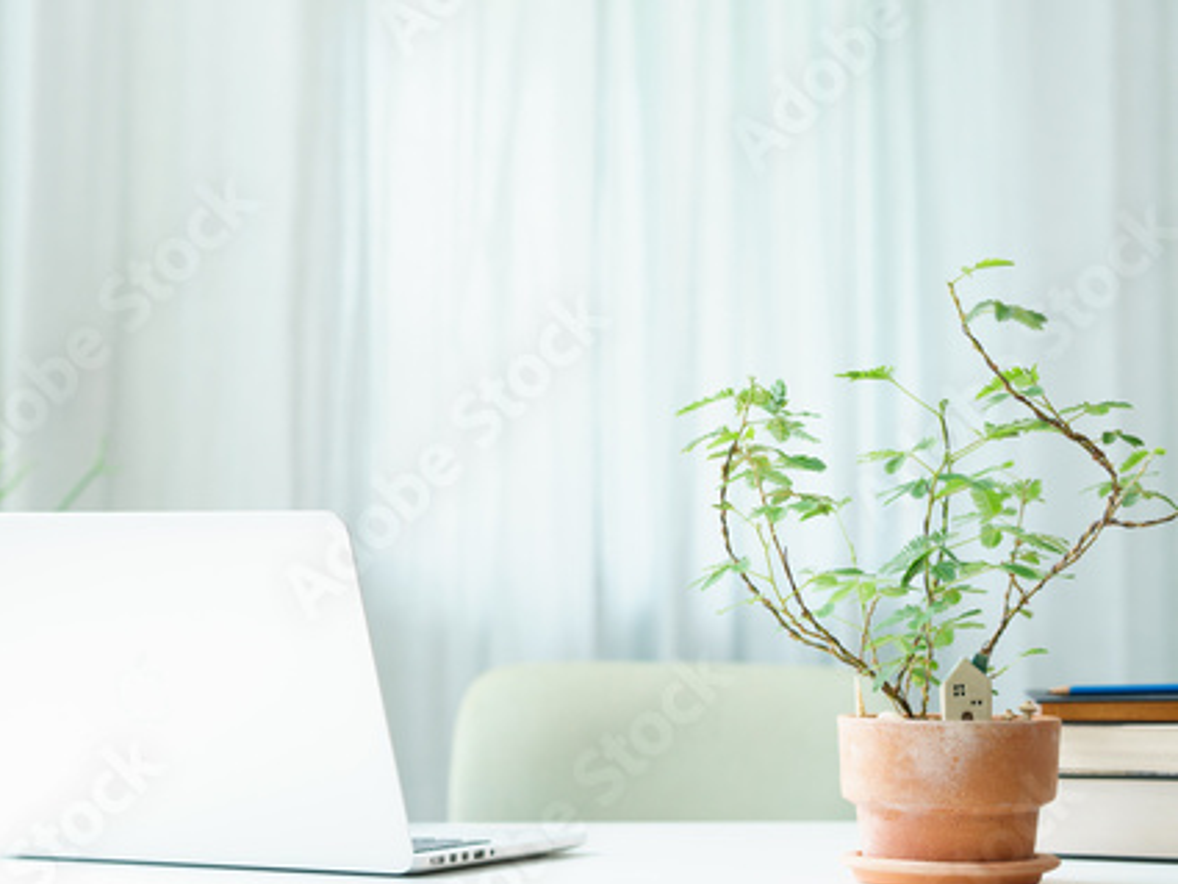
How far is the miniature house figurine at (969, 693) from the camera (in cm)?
219.0
